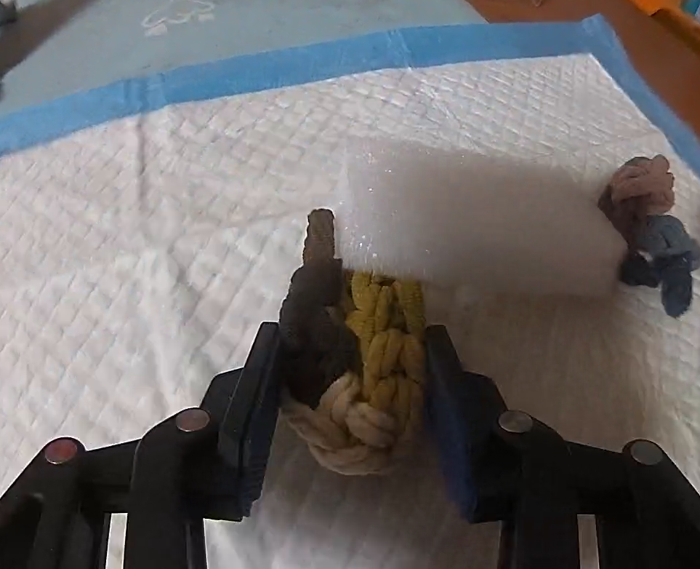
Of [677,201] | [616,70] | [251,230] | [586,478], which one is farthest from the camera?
[616,70]

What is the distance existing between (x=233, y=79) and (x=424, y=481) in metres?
0.185

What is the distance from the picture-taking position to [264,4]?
0.233m

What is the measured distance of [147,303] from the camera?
0.438 feet

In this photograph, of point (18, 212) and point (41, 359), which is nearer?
point (41, 359)

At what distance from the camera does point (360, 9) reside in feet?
0.786

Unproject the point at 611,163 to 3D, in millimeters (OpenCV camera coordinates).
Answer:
(132, -57, 191)

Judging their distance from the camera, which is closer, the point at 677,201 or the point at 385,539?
the point at 385,539

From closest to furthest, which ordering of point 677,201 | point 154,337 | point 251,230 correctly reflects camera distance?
point 154,337 → point 251,230 → point 677,201

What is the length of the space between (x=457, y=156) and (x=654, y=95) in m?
0.180

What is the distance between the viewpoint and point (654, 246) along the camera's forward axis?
0.480 feet

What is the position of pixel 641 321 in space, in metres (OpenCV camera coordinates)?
(0.114, 0.018, 0.149)

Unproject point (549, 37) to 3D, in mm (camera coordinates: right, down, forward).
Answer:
(131, -156, 236)

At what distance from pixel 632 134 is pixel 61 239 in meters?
0.283

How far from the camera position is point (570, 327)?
14.5cm

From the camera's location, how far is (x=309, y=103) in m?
0.187

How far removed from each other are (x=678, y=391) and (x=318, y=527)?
13.7 centimetres

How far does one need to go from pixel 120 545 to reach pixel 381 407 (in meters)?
0.084

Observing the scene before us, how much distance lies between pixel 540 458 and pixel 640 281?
0.121 m

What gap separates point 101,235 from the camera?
0.469ft

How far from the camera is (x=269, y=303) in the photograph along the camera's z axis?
0.455ft

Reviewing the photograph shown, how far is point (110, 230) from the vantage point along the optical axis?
0.474ft

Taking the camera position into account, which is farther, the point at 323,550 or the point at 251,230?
the point at 251,230
